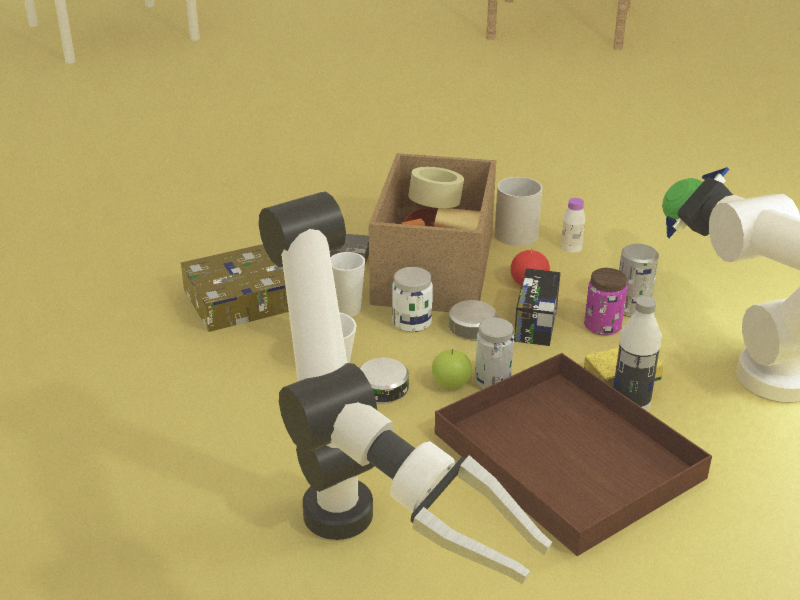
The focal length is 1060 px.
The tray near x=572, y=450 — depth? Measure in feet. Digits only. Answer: 5.3
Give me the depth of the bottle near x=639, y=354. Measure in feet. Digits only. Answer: 5.3
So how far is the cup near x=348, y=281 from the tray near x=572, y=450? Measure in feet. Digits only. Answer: 1.7
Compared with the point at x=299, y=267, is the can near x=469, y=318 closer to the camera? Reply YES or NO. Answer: NO
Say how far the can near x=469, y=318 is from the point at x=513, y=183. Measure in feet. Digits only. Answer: 1.4
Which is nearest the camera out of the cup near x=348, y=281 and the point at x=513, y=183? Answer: cup near x=348, y=281
